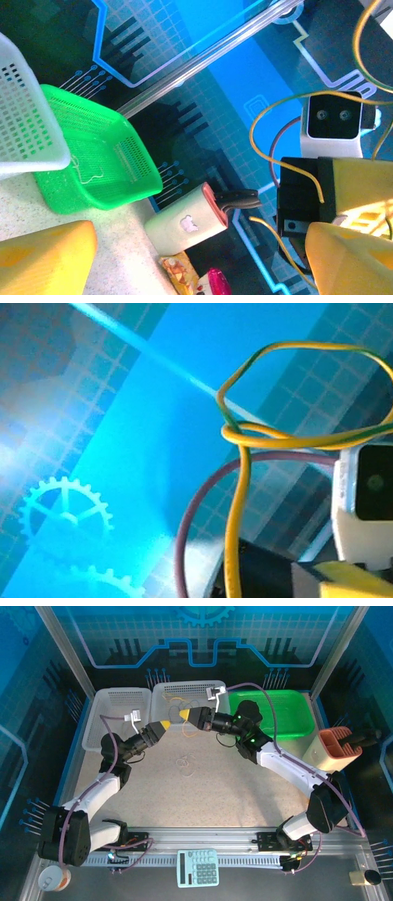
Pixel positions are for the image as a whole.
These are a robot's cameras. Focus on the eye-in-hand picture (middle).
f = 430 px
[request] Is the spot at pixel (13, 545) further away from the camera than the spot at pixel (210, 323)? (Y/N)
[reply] Y.
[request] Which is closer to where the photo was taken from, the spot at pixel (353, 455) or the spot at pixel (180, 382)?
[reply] The spot at pixel (353, 455).
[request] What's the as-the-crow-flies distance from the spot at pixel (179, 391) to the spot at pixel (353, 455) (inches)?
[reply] Roughly 17.7 in.
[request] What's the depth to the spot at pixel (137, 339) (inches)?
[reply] Roughly 25.2 in.
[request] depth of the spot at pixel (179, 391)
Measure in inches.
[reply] Roughly 25.4 in.
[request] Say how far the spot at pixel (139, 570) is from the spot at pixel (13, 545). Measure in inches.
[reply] Roughly 8.4 in.
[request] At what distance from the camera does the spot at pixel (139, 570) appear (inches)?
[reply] Roughly 27.9 in.
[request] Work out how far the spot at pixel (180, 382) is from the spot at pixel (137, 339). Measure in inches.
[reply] Roughly 3.4 in.
